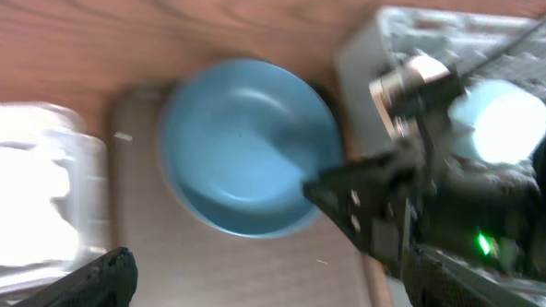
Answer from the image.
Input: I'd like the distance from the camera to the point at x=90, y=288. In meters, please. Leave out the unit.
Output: 0.071
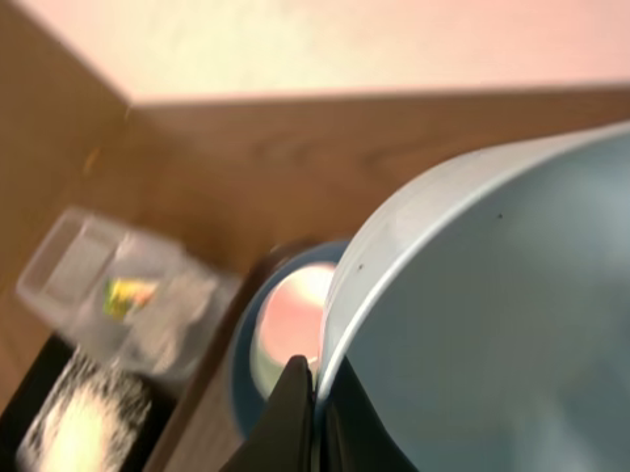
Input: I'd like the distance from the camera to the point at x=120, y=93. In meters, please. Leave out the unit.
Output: 0.959
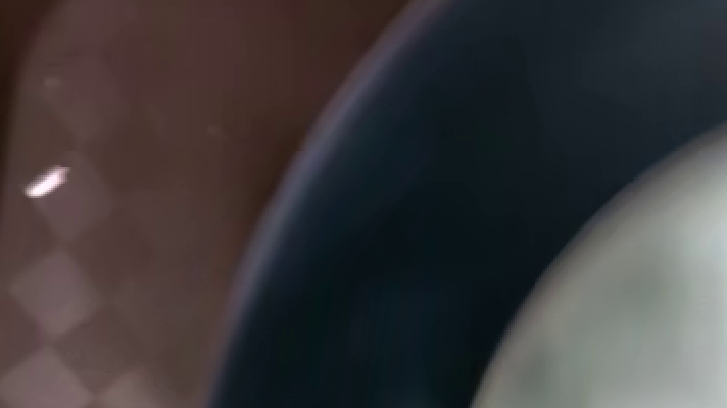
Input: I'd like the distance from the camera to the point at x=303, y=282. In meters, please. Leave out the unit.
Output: 0.082
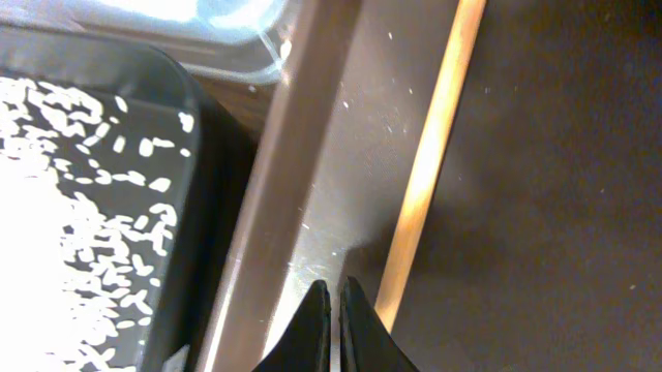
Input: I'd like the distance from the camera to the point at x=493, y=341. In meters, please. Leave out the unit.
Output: 0.096
